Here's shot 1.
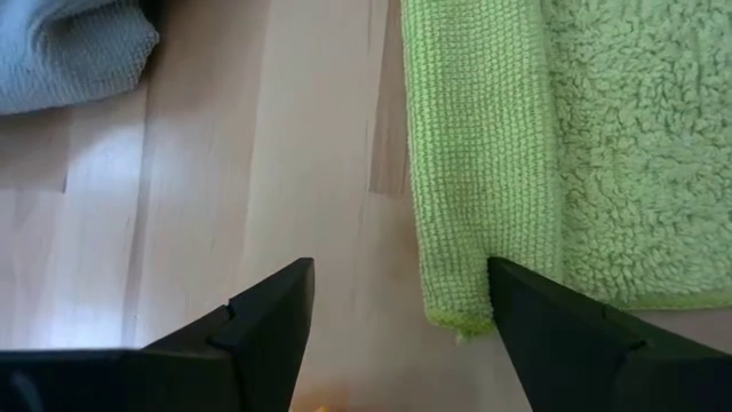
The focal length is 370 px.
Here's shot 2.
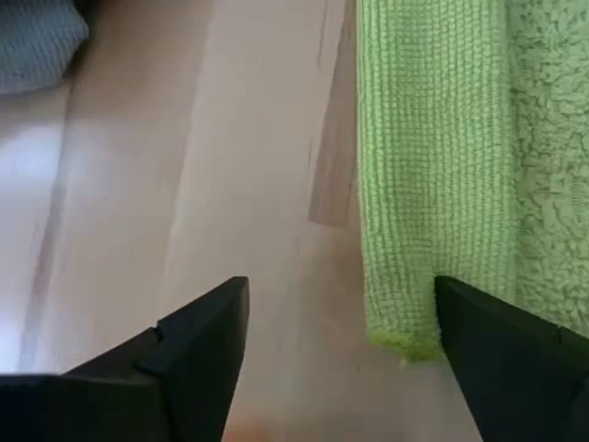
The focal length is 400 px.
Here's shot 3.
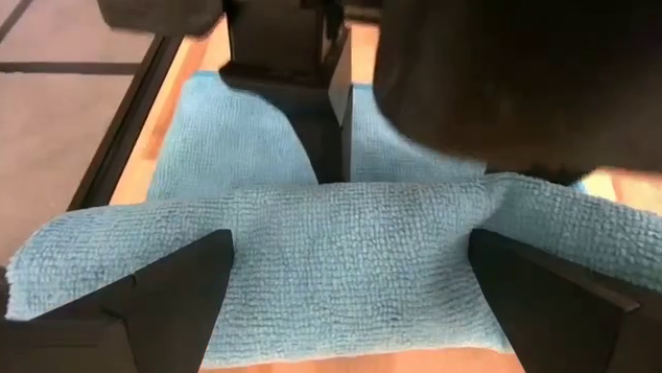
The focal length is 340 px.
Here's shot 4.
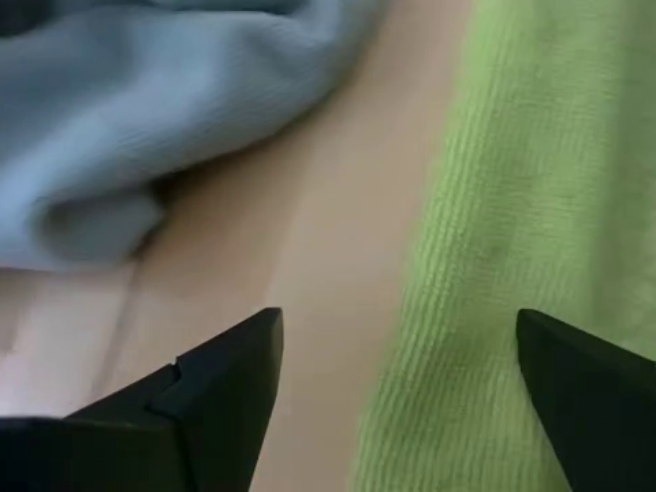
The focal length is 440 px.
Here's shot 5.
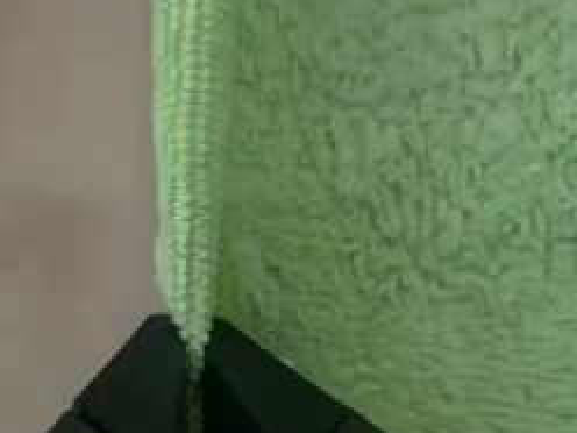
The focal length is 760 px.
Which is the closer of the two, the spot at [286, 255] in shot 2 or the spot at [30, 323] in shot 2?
The spot at [286, 255] in shot 2.
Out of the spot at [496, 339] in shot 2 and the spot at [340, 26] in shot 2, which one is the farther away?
The spot at [340, 26] in shot 2.
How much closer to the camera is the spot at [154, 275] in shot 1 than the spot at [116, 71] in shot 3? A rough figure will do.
1.02 metres.
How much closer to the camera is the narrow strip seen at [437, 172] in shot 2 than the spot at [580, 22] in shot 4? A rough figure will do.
0.02 metres.
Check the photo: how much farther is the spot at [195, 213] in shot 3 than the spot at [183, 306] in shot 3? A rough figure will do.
0.03 metres.
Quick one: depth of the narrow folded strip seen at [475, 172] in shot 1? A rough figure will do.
0.10 metres.
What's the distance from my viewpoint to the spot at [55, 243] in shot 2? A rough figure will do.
0.14 metres.
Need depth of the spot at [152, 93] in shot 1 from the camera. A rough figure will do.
0.14 metres.
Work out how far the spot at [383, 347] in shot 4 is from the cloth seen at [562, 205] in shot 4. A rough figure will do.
0.06 metres.
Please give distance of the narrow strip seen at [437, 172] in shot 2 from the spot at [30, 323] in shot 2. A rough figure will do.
0.14 metres.
